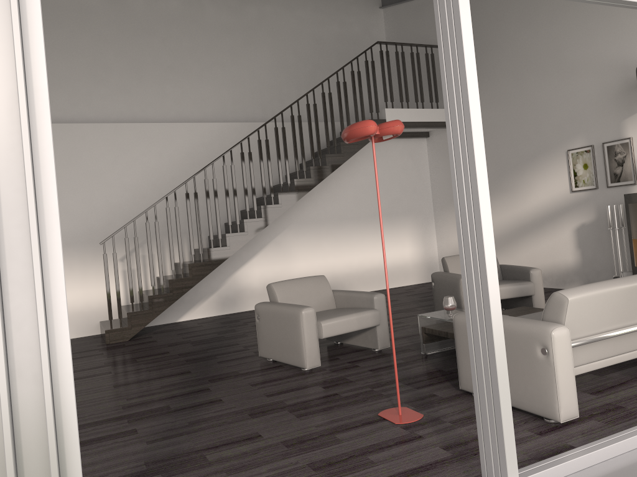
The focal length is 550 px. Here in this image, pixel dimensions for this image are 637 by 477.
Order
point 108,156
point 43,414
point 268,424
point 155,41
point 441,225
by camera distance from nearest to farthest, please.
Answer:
point 43,414 < point 268,424 < point 108,156 < point 155,41 < point 441,225

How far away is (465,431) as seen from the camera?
3.02 m

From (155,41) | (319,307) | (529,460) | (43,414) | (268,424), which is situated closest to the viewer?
(43,414)

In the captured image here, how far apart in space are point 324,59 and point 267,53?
1.16 m

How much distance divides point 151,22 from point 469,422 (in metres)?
8.47

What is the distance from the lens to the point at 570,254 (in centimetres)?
764

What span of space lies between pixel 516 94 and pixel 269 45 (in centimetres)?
453

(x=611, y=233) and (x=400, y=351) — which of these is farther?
(x=611, y=233)

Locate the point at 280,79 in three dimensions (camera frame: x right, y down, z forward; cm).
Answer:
(-71, -257, 1026)

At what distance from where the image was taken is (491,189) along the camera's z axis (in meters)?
8.93

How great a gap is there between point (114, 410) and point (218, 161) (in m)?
5.13

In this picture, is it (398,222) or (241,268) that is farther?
(398,222)

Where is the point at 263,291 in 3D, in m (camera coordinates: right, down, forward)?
(-0.88, 1.19, 8.82)

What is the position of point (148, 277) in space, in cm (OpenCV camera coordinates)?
(-249, 88, 809)

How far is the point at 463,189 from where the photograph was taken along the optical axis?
224 cm

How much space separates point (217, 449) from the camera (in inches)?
122

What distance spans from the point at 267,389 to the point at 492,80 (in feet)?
21.3

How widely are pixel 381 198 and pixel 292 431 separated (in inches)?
272

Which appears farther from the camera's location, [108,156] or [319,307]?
[108,156]

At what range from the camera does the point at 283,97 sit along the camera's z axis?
33.7ft

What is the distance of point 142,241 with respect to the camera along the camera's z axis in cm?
808

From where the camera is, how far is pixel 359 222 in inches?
380

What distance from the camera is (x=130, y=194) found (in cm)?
806
